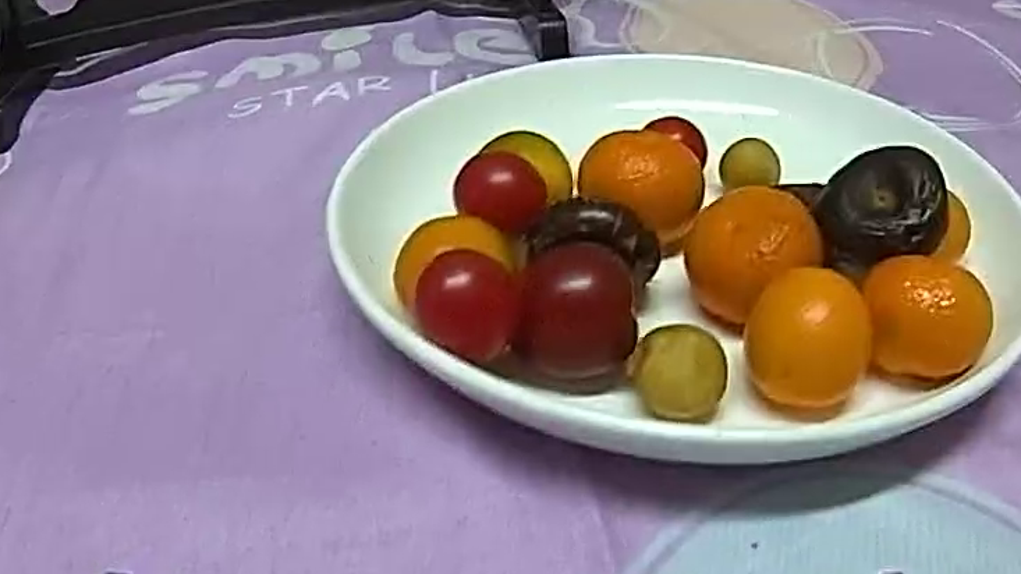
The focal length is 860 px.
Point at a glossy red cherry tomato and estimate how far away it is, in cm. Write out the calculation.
Pixel: (573, 335)
Edge pixels: (572, 381), (584, 242)
Size in pixels = √((584 − 572)² + (381 − 242)²) = 140 px
Physical size ≈ 3.8 cm
Depth = focal length × physical size / size in pixels = 860 × 3.8 / 140 = 23.3 cm
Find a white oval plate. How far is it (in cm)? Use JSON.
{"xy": [396, 183], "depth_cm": 31.7}
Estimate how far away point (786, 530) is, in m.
0.210
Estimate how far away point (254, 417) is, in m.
0.247
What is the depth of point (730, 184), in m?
0.325
